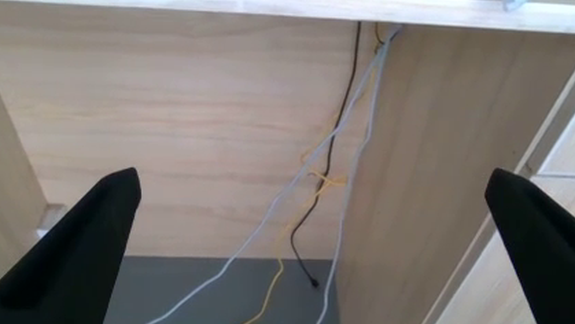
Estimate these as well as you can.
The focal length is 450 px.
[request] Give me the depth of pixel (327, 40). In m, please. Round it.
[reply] 0.83 meters
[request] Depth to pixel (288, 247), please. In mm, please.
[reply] 1206 millimeters
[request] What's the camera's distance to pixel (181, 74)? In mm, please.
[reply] 865 millimeters
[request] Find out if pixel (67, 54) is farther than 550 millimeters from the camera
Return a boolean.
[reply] true
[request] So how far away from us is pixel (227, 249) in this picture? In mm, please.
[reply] 1207 millimeters
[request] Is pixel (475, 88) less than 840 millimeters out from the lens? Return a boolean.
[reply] true
